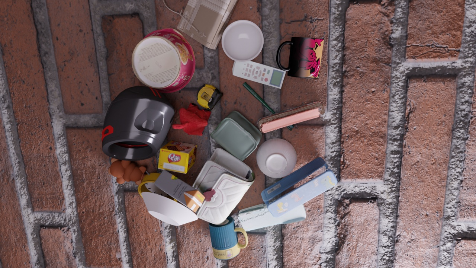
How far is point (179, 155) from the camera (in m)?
0.954
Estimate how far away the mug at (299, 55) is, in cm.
88.0
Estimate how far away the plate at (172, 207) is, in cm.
96.1
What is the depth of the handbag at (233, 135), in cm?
96.5
